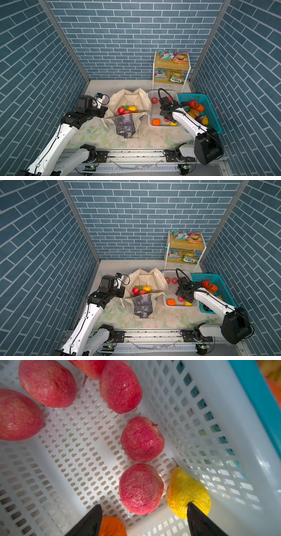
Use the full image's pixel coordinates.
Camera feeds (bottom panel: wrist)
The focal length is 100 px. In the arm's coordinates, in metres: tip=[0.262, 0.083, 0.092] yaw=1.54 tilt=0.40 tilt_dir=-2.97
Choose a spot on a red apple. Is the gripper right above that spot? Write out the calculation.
Red apple: pixel (140, 489)
Spot straight below the gripper: (142, 499)
Error right in the image ≈ -0.002 m
Error up in the image ≈ 0.010 m
Image right, in the arm's axes = (cos(yaw), sin(yaw)) = (cos(1.54), sin(1.54)) = (0.031, 1.000)
Image up, in the arm's axes = (-sin(yaw), cos(yaw)) = (-1.000, 0.031)
Move = error right · image right + error up · image up = -0.002 · (0.031, 1.000) + 0.010 · (-1.000, 0.031) = (-0.010, -0.002) m
Target = tip + move = (0.262, 0.083) + (-0.010, -0.002) = (0.252, 0.081) m
Distance to move = √((-0.010)² + (-0.002)²) = 0.010 m
Lined up (within 0.02 m)? 0.010 < 0.02, so yes
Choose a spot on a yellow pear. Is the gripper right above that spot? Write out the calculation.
Yellow pear: pixel (186, 490)
Spot straight below the gripper: (142, 499)
Error right in the image ≈ 0.053 m
Error up in the image ≈ 0.004 m
Image right, in the arm's axes = (cos(yaw), sin(yaw)) = (cos(1.54), sin(1.54)) = (0.031, 1.000)
Image up, in the arm's axes = (-sin(yaw), cos(yaw)) = (-1.000, 0.031)
Move = error right · image right + error up · image up = 0.053 · (0.031, 1.000) + 0.004 · (-1.000, 0.031) = (-0.002, 0.053) m
Target = tip + move = (0.262, 0.083) + (-0.002, 0.053) = (0.260, 0.136) m
Distance to move = √((-0.002)² + 0.053²) = 0.053 m
Lined up (within 0.02 m)? 0.053 ≥ 0.02, so no
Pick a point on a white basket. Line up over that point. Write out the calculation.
White basket: pixel (205, 398)
Spot straight below the gripper: (142, 499)
Error right in the image ≈ 0.048 m
Error up in the image ≈ 0.088 m
Image right, in the arm's axes = (cos(yaw), sin(yaw)) = (cos(1.54), sin(1.54)) = (0.031, 1.000)
Image up, in the arm's axes = (-sin(yaw), cos(yaw)) = (-1.000, 0.031)
Move = error right · image right + error up · image up = 0.048 · (0.031, 1.000) + 0.088 · (-1.000, 0.031) = (-0.087, 0.051) m
Target = tip + move = (0.262, 0.083) + (-0.087, 0.051) = (0.175, 0.134) m
Distance to move = √((-0.087)² + 0.051²) = 0.101 m
Lined up before moving (within 0.02 m)? 0.101 ≥ 0.02, so no
